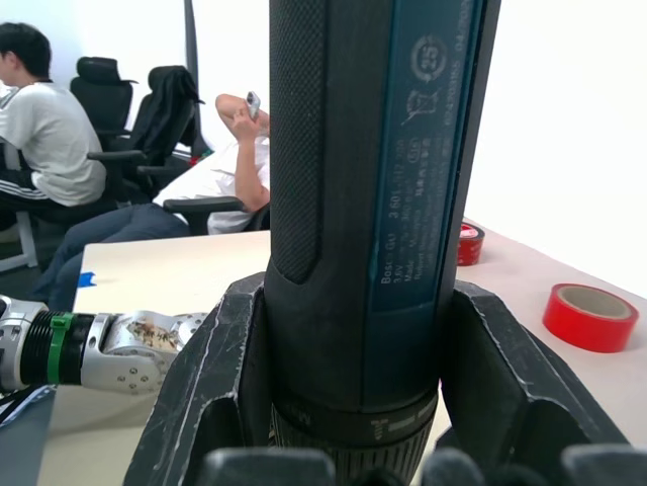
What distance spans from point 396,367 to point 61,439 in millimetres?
340

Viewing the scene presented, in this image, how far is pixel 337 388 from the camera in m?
0.070

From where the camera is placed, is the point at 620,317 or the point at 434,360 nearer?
the point at 434,360

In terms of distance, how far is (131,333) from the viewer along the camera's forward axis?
302 mm

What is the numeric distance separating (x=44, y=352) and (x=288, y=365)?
300 mm

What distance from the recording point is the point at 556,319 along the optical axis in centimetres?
49.6

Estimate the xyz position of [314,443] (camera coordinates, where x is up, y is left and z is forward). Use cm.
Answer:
(-3.9, 0.2, 7.6)

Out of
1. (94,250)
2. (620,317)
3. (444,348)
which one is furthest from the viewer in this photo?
(94,250)

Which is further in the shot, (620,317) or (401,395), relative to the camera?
(620,317)

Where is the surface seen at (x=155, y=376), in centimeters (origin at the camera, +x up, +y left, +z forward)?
(-10.5, 13.0, 30.5)

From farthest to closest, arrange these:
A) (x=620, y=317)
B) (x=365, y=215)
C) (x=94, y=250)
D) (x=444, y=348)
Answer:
(x=94, y=250) > (x=620, y=317) > (x=444, y=348) > (x=365, y=215)

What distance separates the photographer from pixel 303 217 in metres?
0.061

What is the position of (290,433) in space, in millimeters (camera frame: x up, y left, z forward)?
(-39, 7, 80)

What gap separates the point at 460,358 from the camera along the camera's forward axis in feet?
0.239

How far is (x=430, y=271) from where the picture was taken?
6.5cm

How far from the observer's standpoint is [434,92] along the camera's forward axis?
56 millimetres

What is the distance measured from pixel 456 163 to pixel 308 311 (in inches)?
1.30

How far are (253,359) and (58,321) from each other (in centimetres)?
30.3

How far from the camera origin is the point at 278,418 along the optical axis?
83 mm

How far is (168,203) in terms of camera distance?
117.5 centimetres

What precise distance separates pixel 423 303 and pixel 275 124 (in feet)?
0.125

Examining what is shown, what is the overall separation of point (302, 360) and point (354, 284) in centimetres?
1.9

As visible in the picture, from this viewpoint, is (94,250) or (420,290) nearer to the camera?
(420,290)
